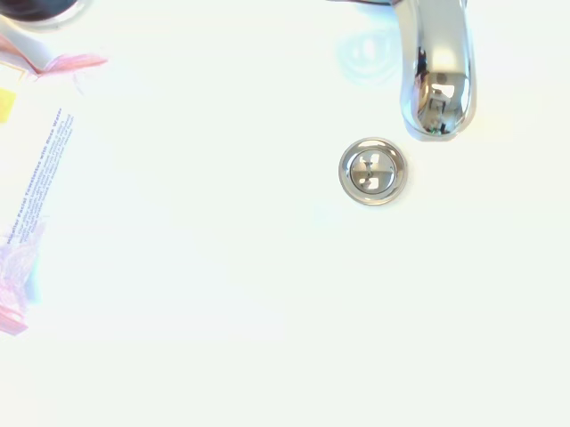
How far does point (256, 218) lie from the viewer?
17.19 inches

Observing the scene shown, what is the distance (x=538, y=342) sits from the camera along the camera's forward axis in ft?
1.362

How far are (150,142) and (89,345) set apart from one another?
175 millimetres

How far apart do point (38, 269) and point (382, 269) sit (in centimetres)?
28.4

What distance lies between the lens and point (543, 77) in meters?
0.430

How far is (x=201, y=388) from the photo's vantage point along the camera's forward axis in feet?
1.413

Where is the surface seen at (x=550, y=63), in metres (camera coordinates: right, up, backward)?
(0.206, 0.122, -0.430)

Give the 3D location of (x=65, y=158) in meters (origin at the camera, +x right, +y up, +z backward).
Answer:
(-0.190, 0.048, -0.451)

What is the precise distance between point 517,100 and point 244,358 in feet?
0.984

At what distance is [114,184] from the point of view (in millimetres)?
448

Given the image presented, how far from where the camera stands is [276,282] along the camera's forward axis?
0.432 metres

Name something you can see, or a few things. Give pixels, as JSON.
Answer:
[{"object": "polished spout", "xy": [435, 67]}]

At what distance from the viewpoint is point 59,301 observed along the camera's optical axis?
0.446 m

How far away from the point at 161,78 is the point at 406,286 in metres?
0.265

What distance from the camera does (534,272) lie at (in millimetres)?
419
